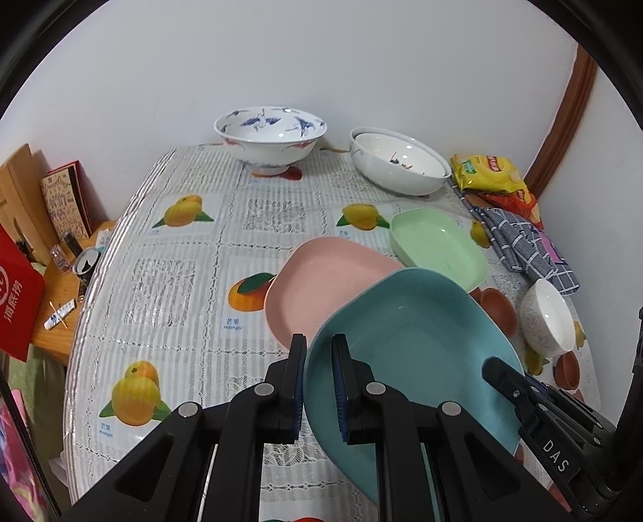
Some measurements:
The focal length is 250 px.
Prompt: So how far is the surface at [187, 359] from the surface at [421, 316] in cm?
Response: I get 19.6 centimetres.

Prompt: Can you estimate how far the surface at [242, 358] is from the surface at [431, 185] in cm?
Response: About 36.7 centimetres.

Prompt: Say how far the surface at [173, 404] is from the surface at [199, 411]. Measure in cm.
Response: Somewhere around 14.6 centimetres.

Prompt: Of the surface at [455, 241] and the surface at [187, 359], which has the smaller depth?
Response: The surface at [187, 359] is closer to the camera.

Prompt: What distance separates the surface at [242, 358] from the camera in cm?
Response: About 20.3 centimetres from the camera.

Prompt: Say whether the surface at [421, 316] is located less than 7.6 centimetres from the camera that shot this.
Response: no

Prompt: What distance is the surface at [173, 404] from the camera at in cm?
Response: Roughly 16.5 centimetres from the viewpoint.

